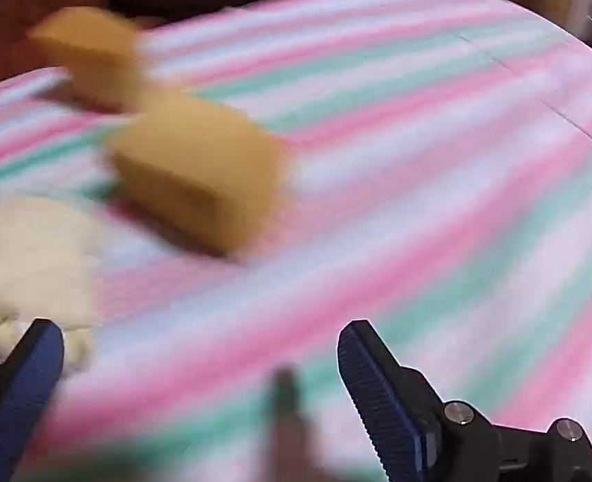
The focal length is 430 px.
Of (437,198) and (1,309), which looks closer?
(1,309)

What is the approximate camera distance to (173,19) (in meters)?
0.581

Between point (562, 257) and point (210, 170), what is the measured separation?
0.183 metres

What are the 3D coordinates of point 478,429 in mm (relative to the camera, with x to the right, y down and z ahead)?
(39, 38, 75)

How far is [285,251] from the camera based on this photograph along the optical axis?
0.186 meters

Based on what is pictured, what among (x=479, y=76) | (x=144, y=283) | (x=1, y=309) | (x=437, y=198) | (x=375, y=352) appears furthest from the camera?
(x=479, y=76)

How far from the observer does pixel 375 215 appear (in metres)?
0.202

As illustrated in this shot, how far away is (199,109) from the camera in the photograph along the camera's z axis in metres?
0.168

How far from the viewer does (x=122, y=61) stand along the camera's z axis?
8.05 inches

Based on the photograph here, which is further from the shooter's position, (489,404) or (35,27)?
(35,27)

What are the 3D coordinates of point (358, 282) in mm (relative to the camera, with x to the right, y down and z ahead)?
(27, 17, 179)

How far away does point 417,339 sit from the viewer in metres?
0.164

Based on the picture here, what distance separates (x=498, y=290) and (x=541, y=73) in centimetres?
25.7

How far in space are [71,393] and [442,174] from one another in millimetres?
208

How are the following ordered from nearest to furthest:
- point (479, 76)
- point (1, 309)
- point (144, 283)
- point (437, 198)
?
point (1, 309)
point (144, 283)
point (437, 198)
point (479, 76)

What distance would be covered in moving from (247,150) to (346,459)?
0.116m

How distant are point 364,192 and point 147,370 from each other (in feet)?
0.429

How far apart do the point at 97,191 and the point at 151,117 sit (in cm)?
5.7

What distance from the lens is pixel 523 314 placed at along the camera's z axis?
171mm

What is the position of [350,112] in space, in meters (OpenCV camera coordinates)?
(0.036, -0.077, 0.251)

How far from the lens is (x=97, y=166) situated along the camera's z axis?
0.684 ft

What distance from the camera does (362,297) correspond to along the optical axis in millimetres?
174

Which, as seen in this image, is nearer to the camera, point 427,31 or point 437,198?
point 437,198
